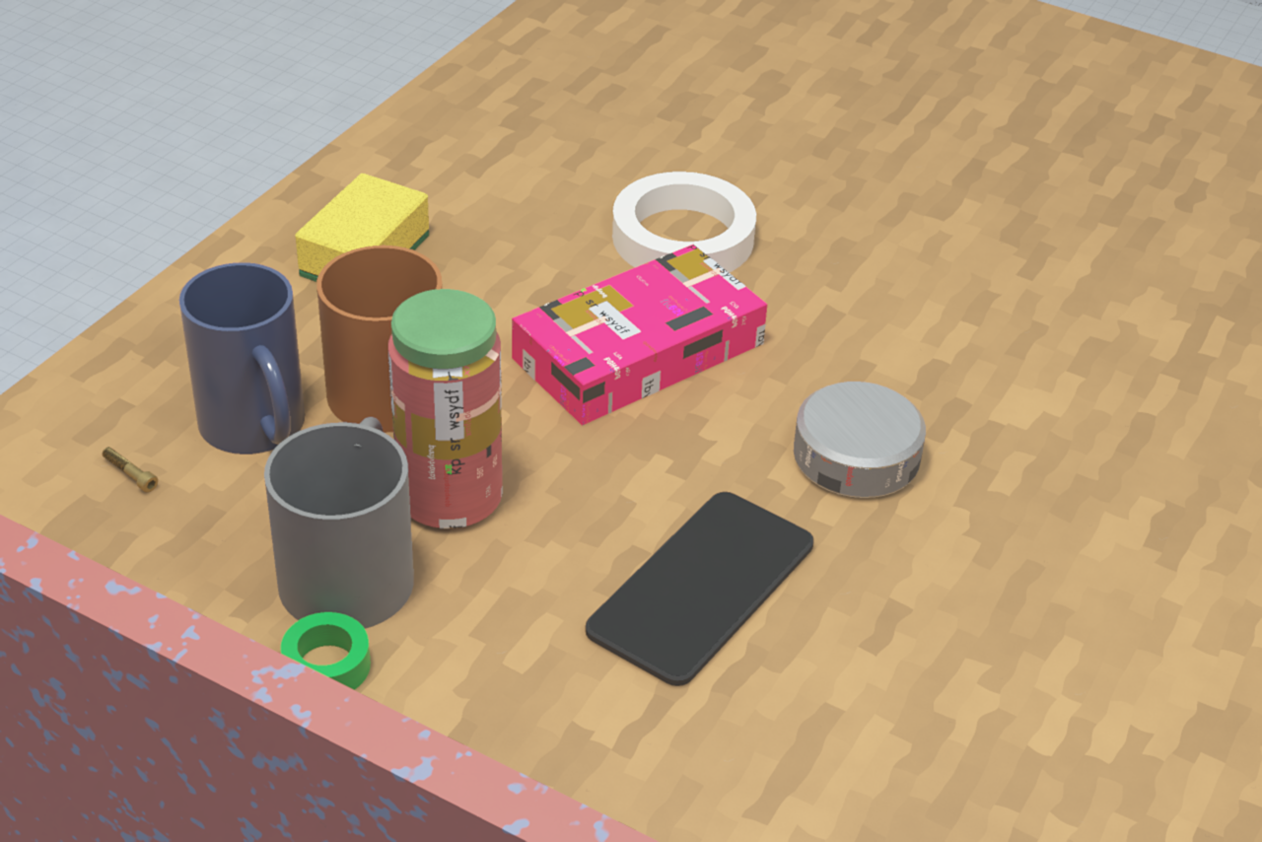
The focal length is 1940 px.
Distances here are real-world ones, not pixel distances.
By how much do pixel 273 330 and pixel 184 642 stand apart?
63.2 centimetres

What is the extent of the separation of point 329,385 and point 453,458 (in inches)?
6.00

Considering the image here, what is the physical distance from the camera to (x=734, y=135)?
1592 millimetres

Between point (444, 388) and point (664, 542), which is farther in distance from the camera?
point (664, 542)

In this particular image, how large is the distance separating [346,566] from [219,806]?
19.08 inches

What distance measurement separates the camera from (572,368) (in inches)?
51.27

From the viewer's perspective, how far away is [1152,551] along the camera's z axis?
1244 mm

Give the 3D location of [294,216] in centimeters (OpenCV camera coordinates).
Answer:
(-25.8, -15.6, 148.5)

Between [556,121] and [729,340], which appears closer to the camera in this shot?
[729,340]

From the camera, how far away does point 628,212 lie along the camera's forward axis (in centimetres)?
146.4

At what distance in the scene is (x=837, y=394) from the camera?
129.6 centimetres

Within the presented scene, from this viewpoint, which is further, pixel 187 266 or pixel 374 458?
pixel 187 266

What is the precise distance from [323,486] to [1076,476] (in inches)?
19.54

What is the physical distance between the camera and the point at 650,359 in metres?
1.319

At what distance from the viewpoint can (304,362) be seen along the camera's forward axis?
1356 mm

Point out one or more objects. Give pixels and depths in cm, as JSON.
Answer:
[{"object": "phone", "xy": [699, 588], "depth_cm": 119.4}, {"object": "can", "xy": [859, 439], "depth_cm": 126.3}]

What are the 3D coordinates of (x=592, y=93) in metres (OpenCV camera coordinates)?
(-0.033, -0.276, 1.633)

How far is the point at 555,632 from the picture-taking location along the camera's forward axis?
46.20 inches
